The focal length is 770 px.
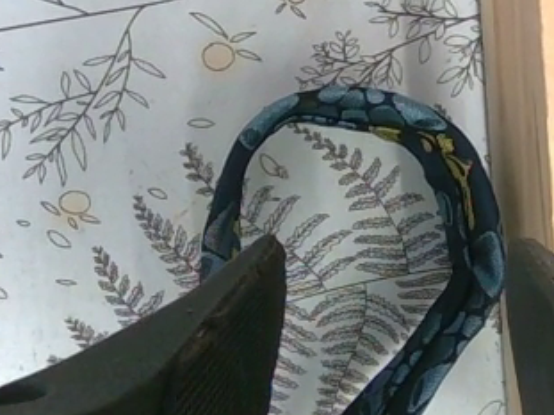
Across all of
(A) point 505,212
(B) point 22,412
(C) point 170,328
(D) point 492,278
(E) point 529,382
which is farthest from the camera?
(A) point 505,212

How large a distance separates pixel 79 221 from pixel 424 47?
10.8 cm

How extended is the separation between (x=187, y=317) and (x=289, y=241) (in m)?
0.118

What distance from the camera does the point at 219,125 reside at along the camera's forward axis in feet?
0.719

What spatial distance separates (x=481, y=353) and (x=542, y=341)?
0.400ft

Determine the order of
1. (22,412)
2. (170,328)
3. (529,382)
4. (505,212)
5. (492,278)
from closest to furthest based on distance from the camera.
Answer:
(22,412) < (170,328) < (529,382) < (492,278) < (505,212)

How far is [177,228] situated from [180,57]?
0.047m

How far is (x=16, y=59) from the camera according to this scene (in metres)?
0.217

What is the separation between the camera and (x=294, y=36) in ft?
0.708

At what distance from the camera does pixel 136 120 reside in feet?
0.719

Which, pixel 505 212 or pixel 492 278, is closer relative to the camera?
pixel 492 278

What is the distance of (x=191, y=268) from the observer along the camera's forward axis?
8.83 inches

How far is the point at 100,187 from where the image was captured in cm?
22.2

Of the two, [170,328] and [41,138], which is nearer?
[170,328]

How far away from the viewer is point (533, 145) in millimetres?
178

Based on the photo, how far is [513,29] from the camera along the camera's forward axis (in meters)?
0.185

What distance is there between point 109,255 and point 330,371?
7.1 centimetres

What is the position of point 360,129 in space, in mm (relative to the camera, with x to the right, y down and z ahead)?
(23, -21, 207)

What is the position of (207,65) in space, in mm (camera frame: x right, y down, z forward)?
(-18, -40, 217)

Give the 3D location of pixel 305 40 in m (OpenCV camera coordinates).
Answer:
(0.008, -0.047, 0.216)

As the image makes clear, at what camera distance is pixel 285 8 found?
0.704 feet

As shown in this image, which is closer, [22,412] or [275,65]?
[22,412]

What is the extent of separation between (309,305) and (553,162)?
86 mm
